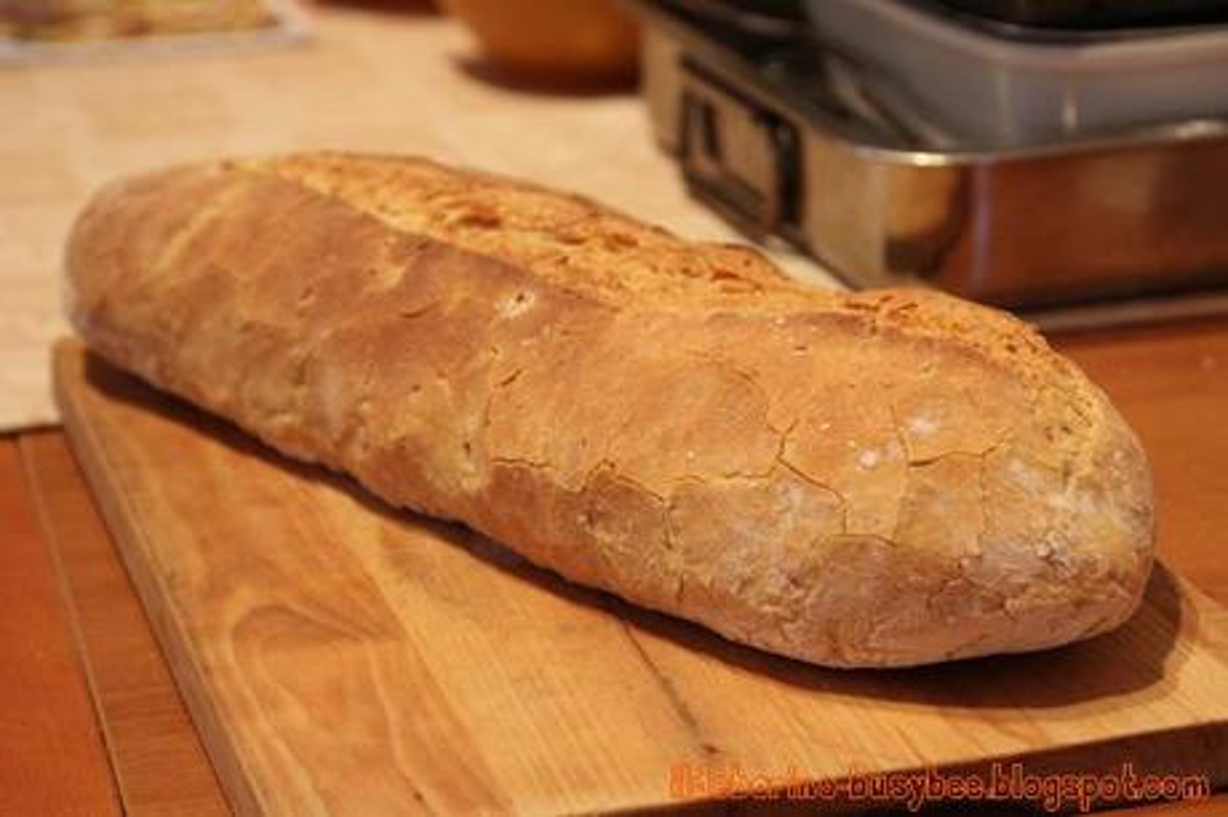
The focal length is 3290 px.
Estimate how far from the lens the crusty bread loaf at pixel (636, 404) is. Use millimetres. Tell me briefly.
The crusty bread loaf at pixel (636, 404) sits 905 millimetres from the camera.
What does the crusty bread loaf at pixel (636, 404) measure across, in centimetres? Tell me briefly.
For the crusty bread loaf at pixel (636, 404), the width is 9.7 centimetres.
